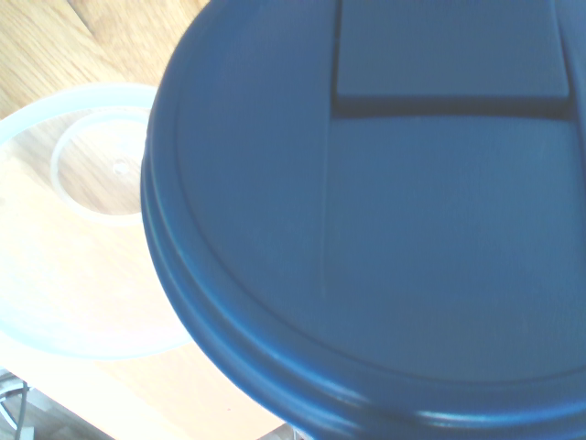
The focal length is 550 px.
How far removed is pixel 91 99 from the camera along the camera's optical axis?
0.805 feet

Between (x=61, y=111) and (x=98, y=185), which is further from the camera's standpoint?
(x=98, y=185)

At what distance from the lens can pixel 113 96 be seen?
0.25m

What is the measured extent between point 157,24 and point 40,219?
0.14 m

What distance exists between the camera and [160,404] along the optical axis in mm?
517

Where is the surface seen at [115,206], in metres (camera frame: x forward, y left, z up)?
(0.371, 0.119, 0.006)

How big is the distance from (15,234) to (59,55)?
11.4 cm

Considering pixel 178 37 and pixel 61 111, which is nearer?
pixel 61 111

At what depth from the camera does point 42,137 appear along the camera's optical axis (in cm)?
32.9

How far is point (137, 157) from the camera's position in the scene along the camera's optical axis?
0.35 m

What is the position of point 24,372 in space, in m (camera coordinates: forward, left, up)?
(0.439, 0.211, -0.123)

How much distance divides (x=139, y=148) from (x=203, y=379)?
0.816 ft

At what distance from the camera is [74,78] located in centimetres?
32.4

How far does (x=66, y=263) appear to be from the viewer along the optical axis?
362mm

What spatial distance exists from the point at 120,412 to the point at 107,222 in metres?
0.22

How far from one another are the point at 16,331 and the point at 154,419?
27.7cm

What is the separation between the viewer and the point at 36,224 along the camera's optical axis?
0.36m

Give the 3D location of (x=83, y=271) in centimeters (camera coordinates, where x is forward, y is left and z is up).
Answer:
(36.8, 13.9, -3.7)

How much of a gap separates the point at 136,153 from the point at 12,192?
78 millimetres

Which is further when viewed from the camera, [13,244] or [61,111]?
[13,244]

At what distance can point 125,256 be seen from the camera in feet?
1.28
